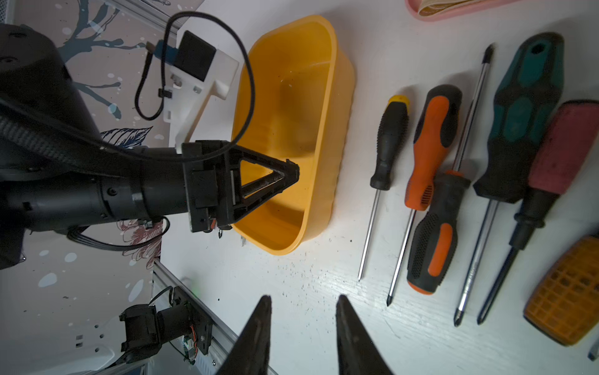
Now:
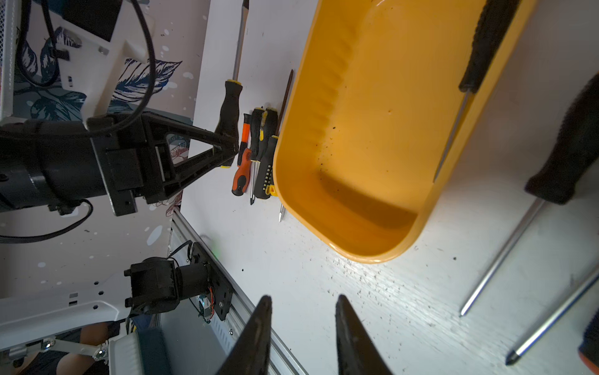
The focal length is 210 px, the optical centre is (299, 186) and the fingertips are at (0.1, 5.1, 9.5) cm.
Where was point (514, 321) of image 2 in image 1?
[386, 274]
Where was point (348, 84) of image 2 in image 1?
[274, 132]
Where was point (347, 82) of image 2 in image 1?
[273, 131]
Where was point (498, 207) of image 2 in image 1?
[363, 199]
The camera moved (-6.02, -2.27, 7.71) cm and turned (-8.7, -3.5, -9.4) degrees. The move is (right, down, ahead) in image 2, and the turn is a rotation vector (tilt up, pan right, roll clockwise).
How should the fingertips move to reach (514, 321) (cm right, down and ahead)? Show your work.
Same point in image 1: (386, 274)
Lens distortion: small
Corrected for the turn = (386, 274) rotated by (8.7, 3.5, 9.4) degrees = (383, 254)
Disparity in x = 383 - 514 = -131 px
Pixels from centre = 383 - 299 = 84 px
Depth = (focal length × move right - pixels from centre × move ahead) / disparity = (210 × (-6.02) - 84 × 7.71) / (-131) = (-1264.2 - 647.64) / (-131) = -1911.84 / (-131) = 14.6 cm
Right of the camera ≈ 15.0 cm
Down from the camera ≈ 8.8 cm
From the fingertips = (right, down, depth) - fingertips = (15.0, 8.8, 14.6) - (0.1, 5.1, 9.5) = (14.9, 3.7, 5.1) cm
Between the fingers? no
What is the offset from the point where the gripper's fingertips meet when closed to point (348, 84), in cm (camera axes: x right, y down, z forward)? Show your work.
Same point in image 1: (274, 132)
Lens distortion: small
Corrected for the turn = (274, 132) rotated by (8.7, 3.5, 9.4) degrees = (298, 94)
Disparity in x = 298 - 348 = -50 px
Pixels from centre = 298 - 299 = -1 px
Depth = (focal length × move right - pixels from centre × move ahead) / disparity = (210 × (-6.02) - (-1) × 7.71) / (-50) = (-1264.2 - (-7.71)) / (-50) = -1256.49 / (-50) = 25.1 cm
Right of the camera ≈ 5.9 cm
Down from the camera ≈ -11.3 cm
From the fingertips = (right, down, depth) - fingertips = (5.9, -11.3, 25.1) - (0.1, 5.1, 9.5) = (5.8, -16.4, 15.6) cm
Between the fingers? no
